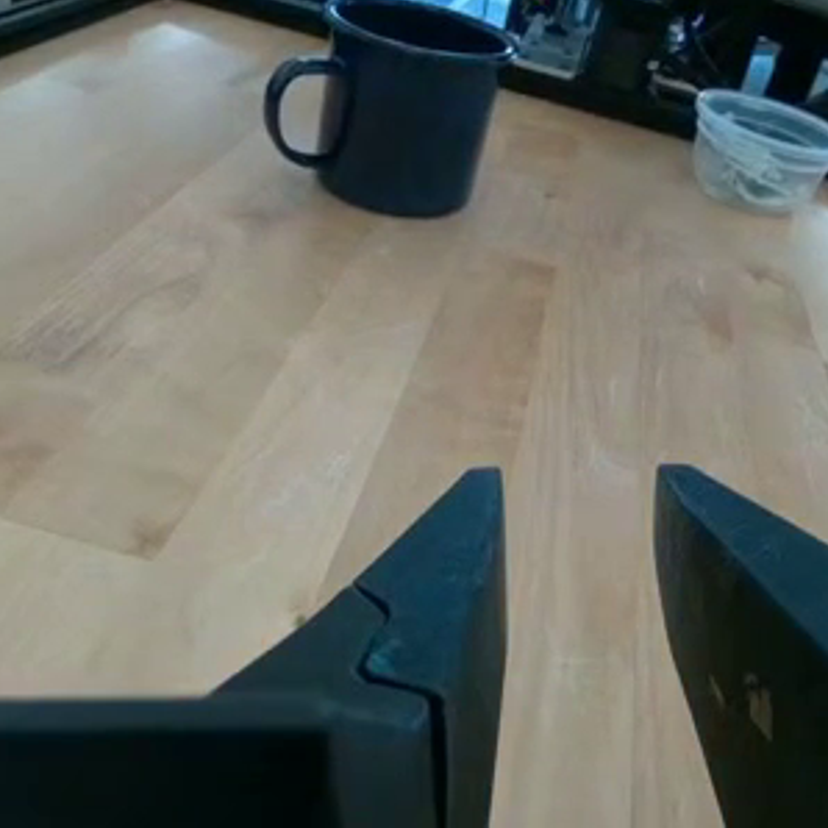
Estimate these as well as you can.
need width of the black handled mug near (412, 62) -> about 4.3 in
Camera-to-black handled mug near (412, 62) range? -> about 17.0 in
